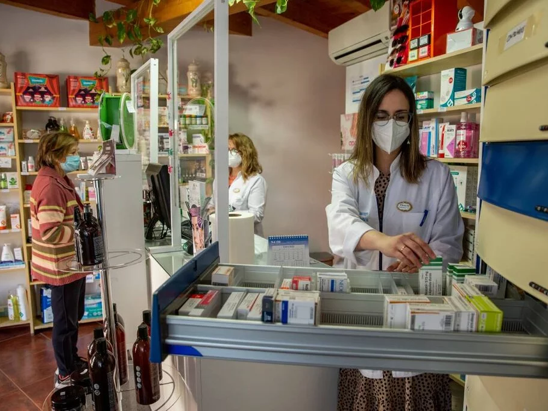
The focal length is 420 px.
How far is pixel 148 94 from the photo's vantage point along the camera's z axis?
3.81m

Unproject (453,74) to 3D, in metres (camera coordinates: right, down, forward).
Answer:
(1.23, -0.90, 2.88)

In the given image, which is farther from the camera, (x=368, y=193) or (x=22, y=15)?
(x=22, y=15)

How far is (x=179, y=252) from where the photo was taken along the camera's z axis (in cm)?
275

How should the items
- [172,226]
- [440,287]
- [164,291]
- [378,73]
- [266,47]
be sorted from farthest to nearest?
1. [266,47]
2. [378,73]
3. [172,226]
4. [440,287]
5. [164,291]

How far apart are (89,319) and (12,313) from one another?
0.78 meters

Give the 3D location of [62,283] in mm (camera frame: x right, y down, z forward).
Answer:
(-1603, 594, 3221)

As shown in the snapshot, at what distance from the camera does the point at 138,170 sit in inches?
110

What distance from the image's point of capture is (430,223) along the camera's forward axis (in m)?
1.70

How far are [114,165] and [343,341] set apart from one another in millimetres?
1226

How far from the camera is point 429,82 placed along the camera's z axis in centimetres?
341

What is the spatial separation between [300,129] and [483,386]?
5.01m

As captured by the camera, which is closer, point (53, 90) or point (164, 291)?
point (164, 291)

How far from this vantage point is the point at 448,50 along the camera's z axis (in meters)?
2.86

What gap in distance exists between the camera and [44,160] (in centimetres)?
325

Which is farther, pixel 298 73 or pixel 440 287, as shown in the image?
pixel 298 73

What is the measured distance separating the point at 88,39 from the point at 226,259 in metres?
4.22

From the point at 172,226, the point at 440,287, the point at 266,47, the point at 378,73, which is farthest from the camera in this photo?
the point at 266,47

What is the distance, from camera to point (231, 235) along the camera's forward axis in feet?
6.56

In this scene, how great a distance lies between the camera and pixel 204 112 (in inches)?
102

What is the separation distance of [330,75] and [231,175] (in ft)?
7.79

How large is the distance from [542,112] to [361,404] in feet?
3.55

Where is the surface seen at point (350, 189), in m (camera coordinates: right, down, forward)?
(0.31, -0.06, 1.71)
